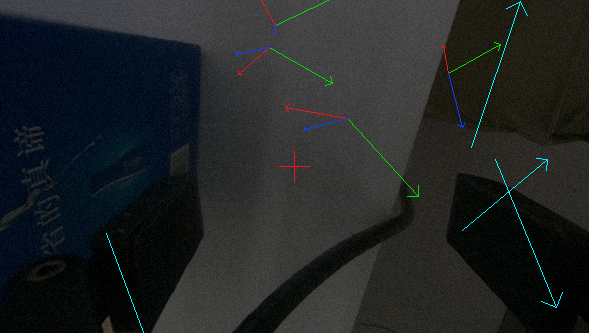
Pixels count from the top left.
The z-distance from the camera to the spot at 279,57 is 0.179 metres.
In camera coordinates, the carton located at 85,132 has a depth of 0.096 metres.
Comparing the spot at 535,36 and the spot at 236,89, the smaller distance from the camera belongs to the spot at 236,89.
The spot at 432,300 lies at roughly 1.068 metres from the camera.
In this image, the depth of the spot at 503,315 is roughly 1.070 metres.
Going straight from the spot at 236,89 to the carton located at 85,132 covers 0.102 metres.
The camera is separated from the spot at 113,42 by 0.102 metres.
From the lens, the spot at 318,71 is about 0.180 metres away.
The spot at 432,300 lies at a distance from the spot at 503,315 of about 0.262 metres.
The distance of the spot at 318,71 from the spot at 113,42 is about 0.110 metres.
